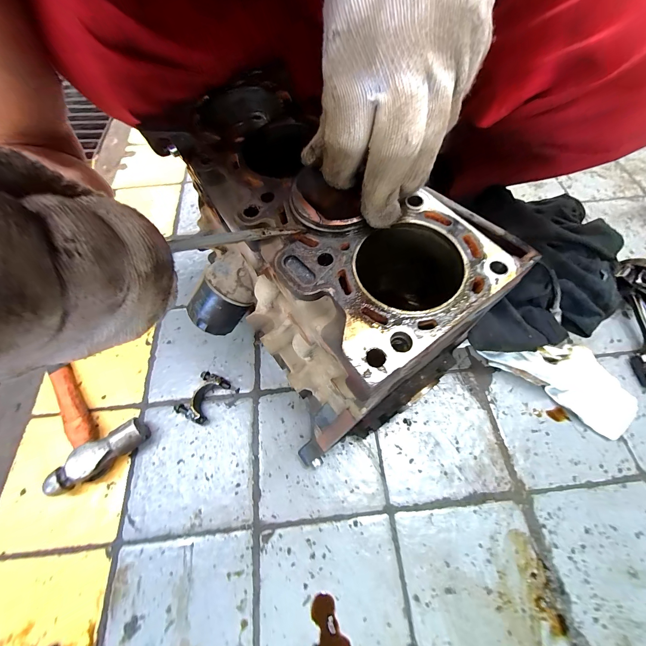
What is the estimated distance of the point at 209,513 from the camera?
341mm

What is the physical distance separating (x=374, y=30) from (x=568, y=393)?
445 mm

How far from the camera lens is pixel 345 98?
0.498 ft

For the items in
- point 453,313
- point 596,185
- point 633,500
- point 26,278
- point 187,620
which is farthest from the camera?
point 596,185

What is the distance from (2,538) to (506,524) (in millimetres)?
565

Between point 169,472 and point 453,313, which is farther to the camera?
point 169,472

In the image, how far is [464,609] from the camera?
0.977 feet

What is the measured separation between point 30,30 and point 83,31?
0.130 ft

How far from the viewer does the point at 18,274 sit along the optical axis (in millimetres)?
84

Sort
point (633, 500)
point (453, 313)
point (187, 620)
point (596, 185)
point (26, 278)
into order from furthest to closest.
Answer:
point (596, 185) → point (633, 500) → point (187, 620) → point (453, 313) → point (26, 278)

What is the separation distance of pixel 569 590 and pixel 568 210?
439 mm

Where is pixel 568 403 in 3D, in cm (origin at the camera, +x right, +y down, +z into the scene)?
(31.9, 10.4, 38.0)

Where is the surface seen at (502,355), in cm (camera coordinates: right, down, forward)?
(24.3, 4.3, 39.7)

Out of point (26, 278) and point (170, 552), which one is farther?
point (170, 552)

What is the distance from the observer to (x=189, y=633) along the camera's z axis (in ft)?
0.960

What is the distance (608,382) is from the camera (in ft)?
1.281

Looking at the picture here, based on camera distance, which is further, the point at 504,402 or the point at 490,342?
the point at 504,402

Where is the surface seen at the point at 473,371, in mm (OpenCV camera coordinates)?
(216, 68, 419)

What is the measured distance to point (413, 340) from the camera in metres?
0.173

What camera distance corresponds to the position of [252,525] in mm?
336

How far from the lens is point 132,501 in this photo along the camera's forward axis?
349 millimetres

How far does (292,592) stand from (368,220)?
0.373 metres

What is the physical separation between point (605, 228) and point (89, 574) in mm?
743
